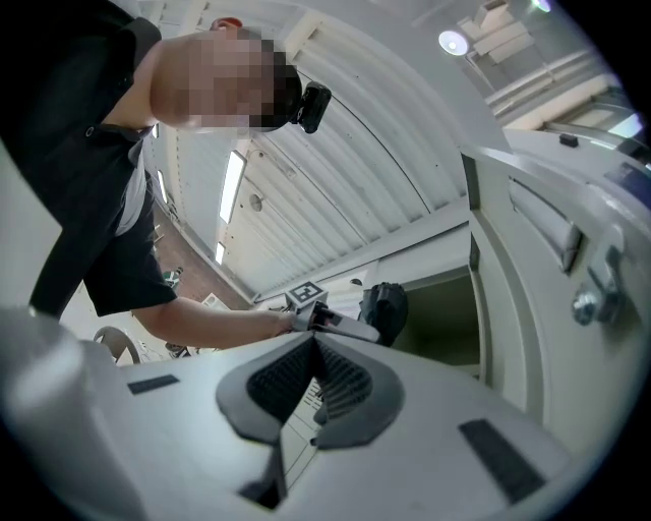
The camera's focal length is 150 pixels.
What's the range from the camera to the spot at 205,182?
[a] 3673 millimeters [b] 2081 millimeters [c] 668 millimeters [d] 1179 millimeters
[b] 2081 millimeters
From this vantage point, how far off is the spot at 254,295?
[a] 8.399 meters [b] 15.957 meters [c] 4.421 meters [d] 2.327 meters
[c] 4.421 meters
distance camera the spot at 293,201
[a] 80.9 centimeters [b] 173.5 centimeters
[b] 173.5 centimeters
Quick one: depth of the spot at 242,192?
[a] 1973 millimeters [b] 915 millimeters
[a] 1973 millimeters
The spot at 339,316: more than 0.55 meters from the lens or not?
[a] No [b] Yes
[a] No
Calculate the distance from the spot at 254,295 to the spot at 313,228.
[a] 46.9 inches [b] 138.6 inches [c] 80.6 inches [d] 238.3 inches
[b] 138.6 inches
